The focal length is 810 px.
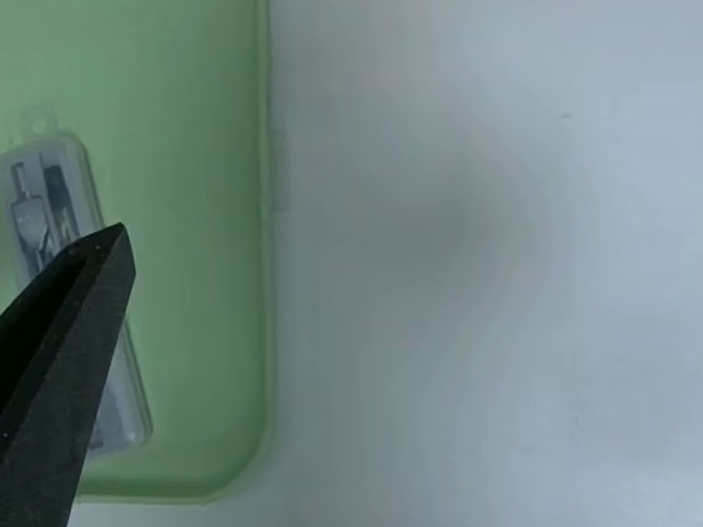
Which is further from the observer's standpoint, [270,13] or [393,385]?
[270,13]

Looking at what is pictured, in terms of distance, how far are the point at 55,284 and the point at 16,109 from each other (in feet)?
0.884

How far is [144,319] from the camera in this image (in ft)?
1.060

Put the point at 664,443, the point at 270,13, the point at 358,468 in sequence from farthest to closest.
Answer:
the point at 270,13
the point at 358,468
the point at 664,443

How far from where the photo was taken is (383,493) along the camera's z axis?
299mm

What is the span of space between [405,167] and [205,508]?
15.2cm

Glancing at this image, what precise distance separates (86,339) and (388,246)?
0.692ft

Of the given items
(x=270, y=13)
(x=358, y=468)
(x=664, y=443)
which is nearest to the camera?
(x=664, y=443)

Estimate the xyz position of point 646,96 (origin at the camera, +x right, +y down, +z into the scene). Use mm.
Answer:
(106, -60, 291)

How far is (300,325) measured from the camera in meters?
0.311

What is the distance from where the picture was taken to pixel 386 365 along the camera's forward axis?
0.303 meters

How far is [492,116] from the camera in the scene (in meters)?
0.302

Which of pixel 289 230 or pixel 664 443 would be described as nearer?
pixel 664 443

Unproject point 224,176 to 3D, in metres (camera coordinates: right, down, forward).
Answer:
(-0.050, -0.034, 0.321)

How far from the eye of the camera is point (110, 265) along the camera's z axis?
0.111 metres

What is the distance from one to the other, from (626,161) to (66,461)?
0.245 metres

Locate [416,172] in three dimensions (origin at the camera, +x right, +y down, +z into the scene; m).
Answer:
(0.025, -0.034, 0.306)

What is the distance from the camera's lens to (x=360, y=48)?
0.315 metres

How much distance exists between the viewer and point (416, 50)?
1.018 ft

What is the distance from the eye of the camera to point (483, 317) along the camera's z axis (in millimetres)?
297

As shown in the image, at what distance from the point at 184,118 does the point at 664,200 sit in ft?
0.610

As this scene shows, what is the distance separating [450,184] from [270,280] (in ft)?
0.254
